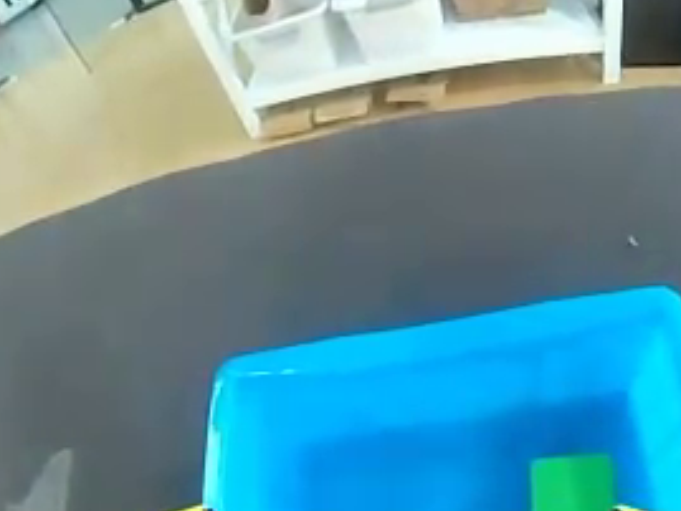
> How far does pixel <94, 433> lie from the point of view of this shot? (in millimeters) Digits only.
290
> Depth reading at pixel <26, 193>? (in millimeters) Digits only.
2196
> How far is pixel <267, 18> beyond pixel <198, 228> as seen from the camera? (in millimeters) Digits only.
1002
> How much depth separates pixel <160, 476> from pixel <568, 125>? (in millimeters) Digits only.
53
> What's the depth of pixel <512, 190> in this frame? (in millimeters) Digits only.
292
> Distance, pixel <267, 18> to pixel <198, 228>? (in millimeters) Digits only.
1190
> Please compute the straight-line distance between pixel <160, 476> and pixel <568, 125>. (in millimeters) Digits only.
316
